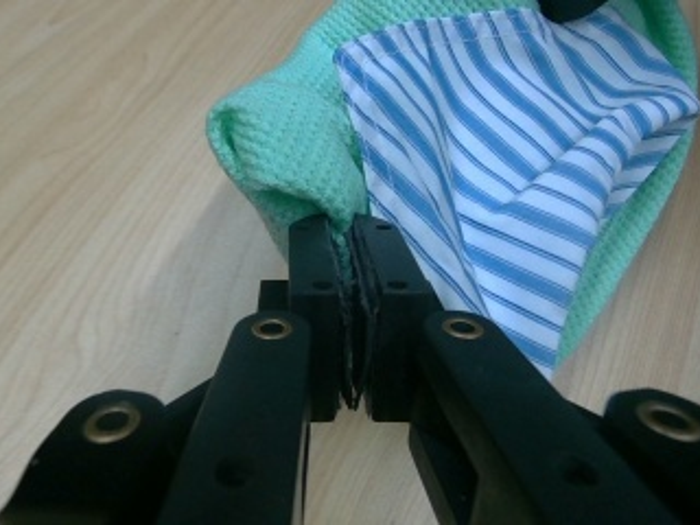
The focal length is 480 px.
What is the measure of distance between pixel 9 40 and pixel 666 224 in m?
0.331

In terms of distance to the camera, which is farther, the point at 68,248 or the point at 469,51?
the point at 68,248

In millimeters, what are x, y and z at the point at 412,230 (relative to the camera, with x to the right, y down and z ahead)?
(15, -8, 115)

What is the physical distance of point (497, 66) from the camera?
152 millimetres

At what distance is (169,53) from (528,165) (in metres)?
0.191

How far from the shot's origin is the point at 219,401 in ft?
0.196

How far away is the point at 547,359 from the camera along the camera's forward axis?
0.119 meters

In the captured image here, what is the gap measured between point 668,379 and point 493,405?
158 mm

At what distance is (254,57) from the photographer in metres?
0.240

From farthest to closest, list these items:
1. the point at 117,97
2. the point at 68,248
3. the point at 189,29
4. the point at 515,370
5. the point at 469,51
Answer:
the point at 189,29
the point at 117,97
the point at 68,248
the point at 469,51
the point at 515,370

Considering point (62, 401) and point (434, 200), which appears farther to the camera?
point (62, 401)

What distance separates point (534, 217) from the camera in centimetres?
13.0

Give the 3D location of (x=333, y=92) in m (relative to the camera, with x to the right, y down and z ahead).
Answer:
(-0.004, -0.043, 0.119)

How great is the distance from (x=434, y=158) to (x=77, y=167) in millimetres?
165

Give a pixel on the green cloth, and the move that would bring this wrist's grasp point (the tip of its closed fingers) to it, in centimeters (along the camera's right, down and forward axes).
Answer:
(285, 154), offset (-1.3, -2.4, -1.6)

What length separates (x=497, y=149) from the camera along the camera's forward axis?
145 mm

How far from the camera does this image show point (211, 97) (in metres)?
0.227

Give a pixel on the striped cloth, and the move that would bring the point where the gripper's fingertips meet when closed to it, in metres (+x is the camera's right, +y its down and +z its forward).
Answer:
(499, 141), offset (0.045, -0.038, 0.034)

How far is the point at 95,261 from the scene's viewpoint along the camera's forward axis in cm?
18.4
